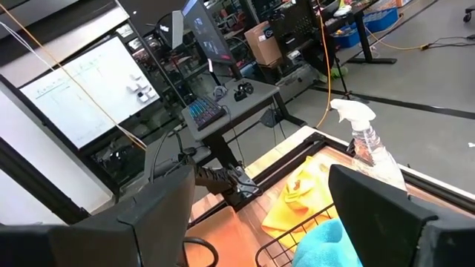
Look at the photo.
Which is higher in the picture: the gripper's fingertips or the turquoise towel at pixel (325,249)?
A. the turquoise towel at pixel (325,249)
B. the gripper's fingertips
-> B
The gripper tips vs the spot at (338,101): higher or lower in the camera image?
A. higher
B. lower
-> B
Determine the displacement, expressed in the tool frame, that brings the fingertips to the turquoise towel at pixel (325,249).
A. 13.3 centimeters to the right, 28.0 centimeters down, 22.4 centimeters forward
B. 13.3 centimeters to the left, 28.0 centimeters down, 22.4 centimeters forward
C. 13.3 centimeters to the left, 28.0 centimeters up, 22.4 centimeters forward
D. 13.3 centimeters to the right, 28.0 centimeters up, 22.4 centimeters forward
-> A
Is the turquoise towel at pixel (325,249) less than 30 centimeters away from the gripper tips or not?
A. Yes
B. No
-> B
